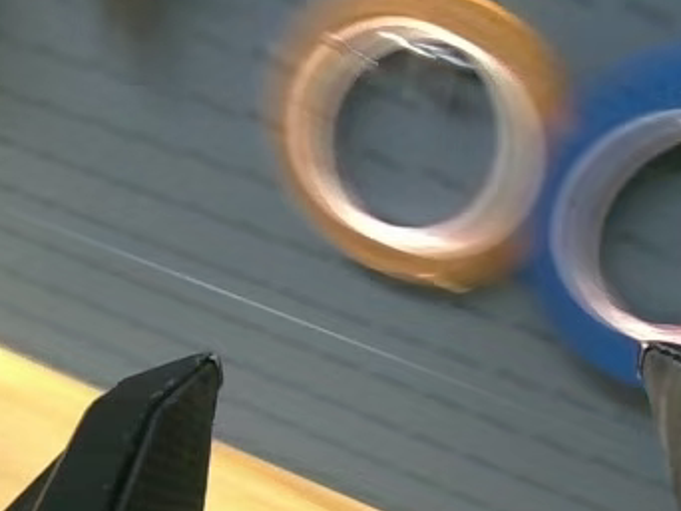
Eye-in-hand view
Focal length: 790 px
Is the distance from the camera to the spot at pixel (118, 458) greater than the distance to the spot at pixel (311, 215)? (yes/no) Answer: No
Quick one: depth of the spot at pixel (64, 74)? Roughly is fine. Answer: Approximately 12 inches
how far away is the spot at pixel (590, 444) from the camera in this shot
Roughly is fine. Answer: Approximately 12 inches
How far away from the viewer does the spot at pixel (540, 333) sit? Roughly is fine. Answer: Approximately 11 inches
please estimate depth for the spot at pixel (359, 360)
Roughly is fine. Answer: Approximately 12 inches
